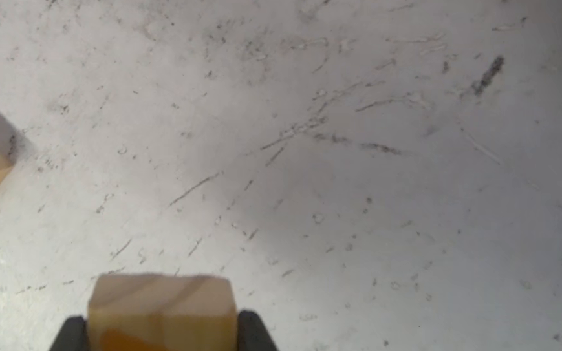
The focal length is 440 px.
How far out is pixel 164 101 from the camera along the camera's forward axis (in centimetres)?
15.0

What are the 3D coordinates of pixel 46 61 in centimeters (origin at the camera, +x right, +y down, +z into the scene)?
(-8.3, -3.7, 13.7)

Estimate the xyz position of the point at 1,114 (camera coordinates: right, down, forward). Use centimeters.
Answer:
(-9.9, -1.9, 13.6)

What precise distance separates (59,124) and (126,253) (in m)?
0.050

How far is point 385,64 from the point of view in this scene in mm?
167

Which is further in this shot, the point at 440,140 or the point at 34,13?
the point at 440,140

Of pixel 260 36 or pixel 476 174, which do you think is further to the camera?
pixel 476 174

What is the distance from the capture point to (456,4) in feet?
0.557

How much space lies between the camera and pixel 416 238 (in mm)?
180

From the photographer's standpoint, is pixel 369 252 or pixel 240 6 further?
pixel 369 252

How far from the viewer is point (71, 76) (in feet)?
0.460

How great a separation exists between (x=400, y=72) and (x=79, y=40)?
0.115 meters

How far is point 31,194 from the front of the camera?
143 mm

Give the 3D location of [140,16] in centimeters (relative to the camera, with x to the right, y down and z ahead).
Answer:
(-4.9, -5.2, 14.3)

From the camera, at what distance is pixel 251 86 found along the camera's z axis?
0.515ft

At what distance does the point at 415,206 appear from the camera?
0.583ft

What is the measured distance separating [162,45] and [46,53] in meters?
0.043

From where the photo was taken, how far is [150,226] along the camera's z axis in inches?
6.14

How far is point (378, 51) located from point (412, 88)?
0.017 meters

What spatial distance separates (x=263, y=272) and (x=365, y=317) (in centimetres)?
3.9

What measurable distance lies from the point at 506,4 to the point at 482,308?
0.328ft
